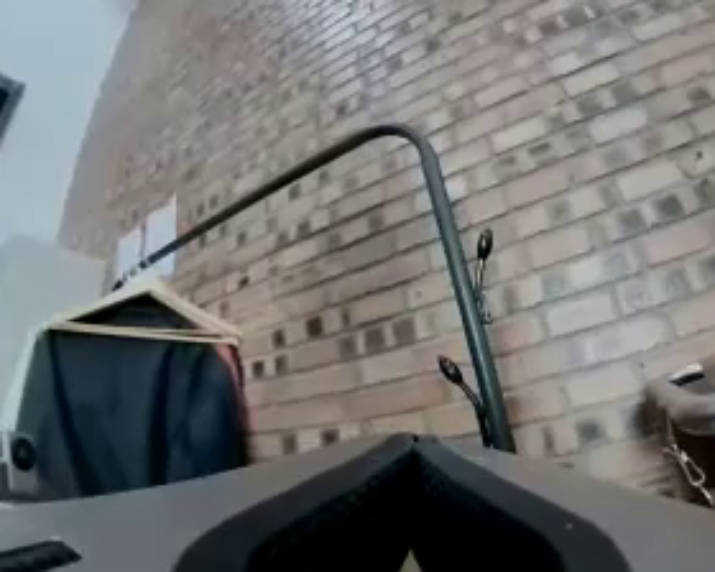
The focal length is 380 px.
### Need the farther of the spot at pixel (300, 98) and the pole near (481, 353) from the camera.
the spot at pixel (300, 98)

### Say the depth of the spot at pixel (317, 238). Report lengths in cm.
92.5 centimeters

### depth from camera for the spot at pixel (619, 111)
Report lengths in cm.
57.6 centimeters

